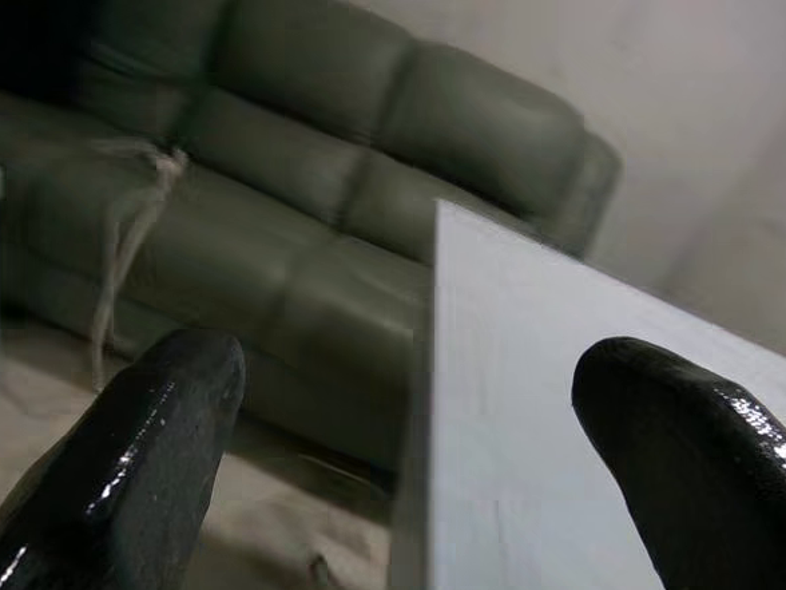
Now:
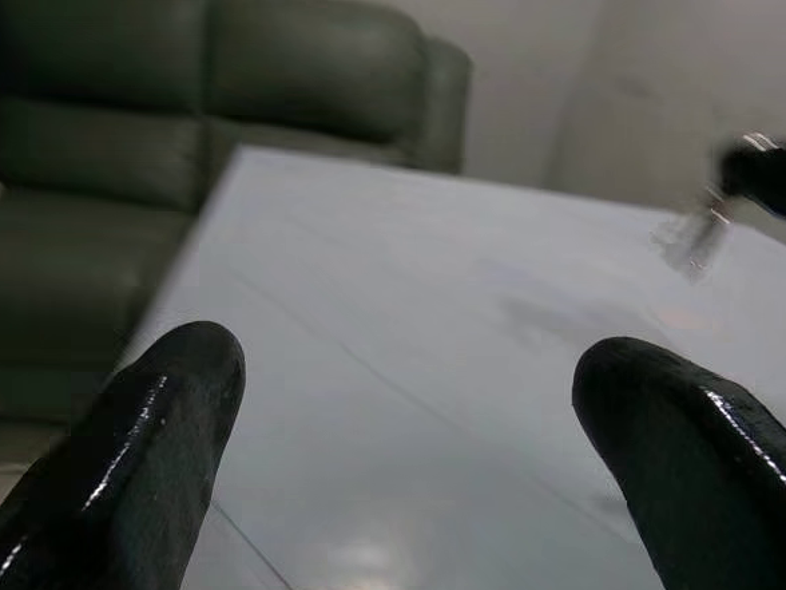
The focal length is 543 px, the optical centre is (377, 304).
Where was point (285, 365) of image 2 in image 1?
[515, 410]
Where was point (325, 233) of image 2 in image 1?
[513, 301]
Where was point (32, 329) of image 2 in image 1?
[189, 291]
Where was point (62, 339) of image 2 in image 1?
[209, 306]
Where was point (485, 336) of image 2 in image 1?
hidden
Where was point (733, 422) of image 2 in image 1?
on the gripper
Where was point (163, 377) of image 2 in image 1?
on the gripper
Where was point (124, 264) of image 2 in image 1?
[280, 259]
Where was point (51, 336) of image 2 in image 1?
[201, 301]
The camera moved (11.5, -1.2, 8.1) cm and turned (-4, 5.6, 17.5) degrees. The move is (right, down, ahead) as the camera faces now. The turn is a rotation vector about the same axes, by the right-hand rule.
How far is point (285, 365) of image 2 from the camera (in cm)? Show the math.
Match in image 1: (515, 410)
Lens distortion: small
Without the rotation = (515, 410) rotated by (4, -5.6, -17.5) degrees = (478, 333)
Shift in x = 478 - 285 = 193 px
Pixels from centre = 478 - 377 = 101 px
Depth = (focal length * move right - pixels from centre * move ahead) / shift = (543 * 11.5 - 101 * 8.1) / 193 = (6244.5 - 818.1) / 193 = 5426.4 / 193 = 28.1 cm
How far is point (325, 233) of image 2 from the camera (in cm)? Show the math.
Match in image 1: (513, 301)
Lens distortion: small
Without the rotation = (513, 301) rotated by (4, -5.6, -17.5) degrees = (446, 232)
Shift in x = 446 - 325 = 121 px
Pixels from centre = 446 - 377 = 69 px
Depth = (focal length * move right - pixels from centre * move ahead) / shift = (543 * 11.5 - 69 * 8.1) / 121 = (6244.5 - 558.9) / 121 = 5685.6 / 121 = 47.0 cm
